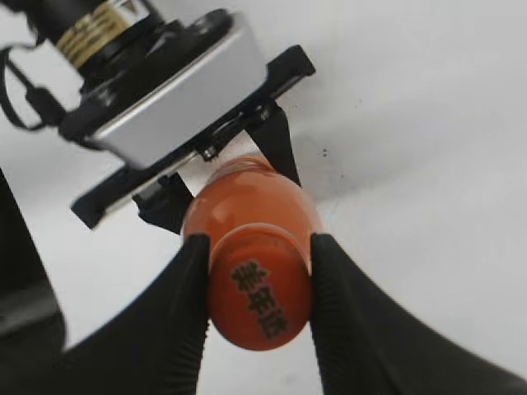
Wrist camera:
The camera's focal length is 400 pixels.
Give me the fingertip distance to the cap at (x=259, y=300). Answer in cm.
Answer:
1.4
